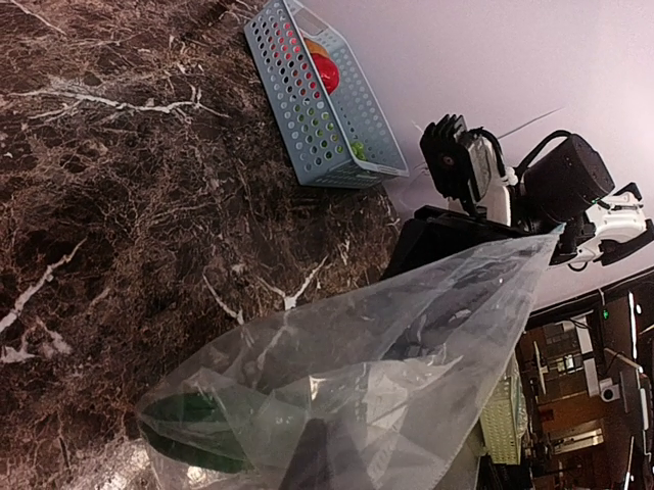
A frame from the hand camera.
**Question:** The surface at (581, 201) and the surface at (342, 40): how much farther off is the second one, in cm? A rough figure will do. Format: JSON
**Answer:** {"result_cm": 34}

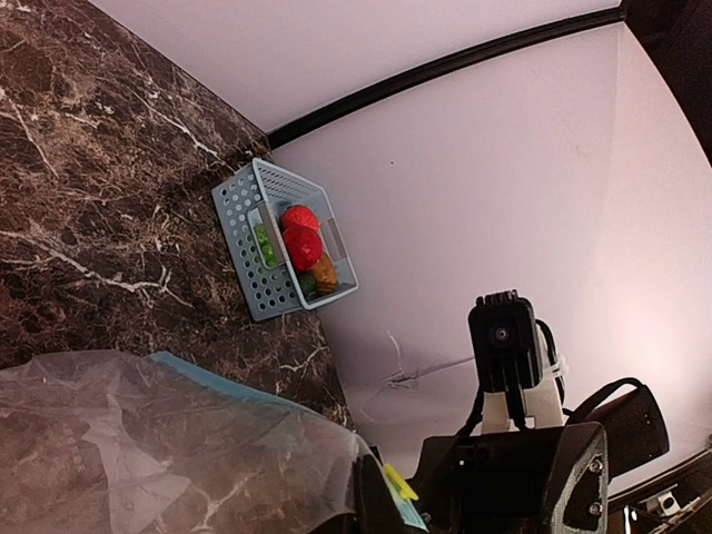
**Question:** The surface at (600, 433) and the surface at (217, 313): how much farther off is the second one, in cm? A rough figure will do. Format: JSON
**Answer:** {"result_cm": 29}

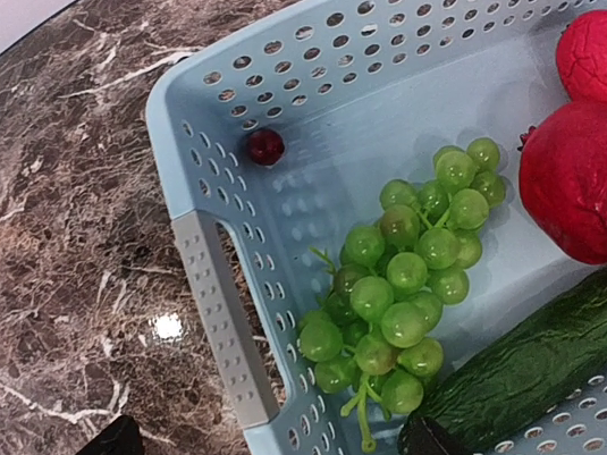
**Question:** The surface at (439, 226) and the surface at (315, 229): how much farther off is the second one, in cm? A rough figure will do. Format: JSON
**Answer:** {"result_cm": 4}

